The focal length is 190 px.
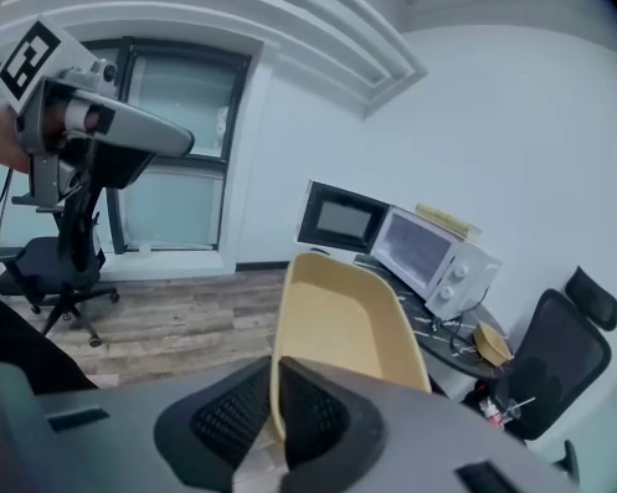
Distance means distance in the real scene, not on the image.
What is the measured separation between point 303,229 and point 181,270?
44.77 inches

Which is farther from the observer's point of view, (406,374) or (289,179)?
(289,179)

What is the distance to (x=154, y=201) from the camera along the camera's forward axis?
3.900ft

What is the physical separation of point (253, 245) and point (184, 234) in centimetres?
64.8

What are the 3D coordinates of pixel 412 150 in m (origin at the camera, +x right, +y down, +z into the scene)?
(0.756, -0.683, 1.227)

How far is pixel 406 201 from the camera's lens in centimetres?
129.3

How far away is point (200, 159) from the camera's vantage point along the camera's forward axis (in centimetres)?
122.6

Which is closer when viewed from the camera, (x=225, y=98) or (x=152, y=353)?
(x=152, y=353)

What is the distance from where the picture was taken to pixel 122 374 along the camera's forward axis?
50.7 cm

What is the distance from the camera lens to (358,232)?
2.611 ft

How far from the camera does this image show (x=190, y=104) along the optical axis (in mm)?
1031

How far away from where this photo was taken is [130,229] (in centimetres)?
115.1

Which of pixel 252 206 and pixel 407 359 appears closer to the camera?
pixel 407 359

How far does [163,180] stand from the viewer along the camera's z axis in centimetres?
116.4

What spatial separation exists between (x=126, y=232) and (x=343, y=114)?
6.824 feet

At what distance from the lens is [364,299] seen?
20.3 cm

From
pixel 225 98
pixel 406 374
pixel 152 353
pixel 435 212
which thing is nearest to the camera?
pixel 406 374

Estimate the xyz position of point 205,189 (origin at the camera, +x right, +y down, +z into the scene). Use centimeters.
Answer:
(-84.0, -49.4, 139.0)

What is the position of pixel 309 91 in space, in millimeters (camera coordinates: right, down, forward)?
(47, -1158, 1208)

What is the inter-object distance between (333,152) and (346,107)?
0.405 metres

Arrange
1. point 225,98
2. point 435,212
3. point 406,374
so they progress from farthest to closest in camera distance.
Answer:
point 225,98
point 435,212
point 406,374

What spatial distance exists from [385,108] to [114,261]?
2513 millimetres

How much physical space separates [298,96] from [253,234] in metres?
1.124
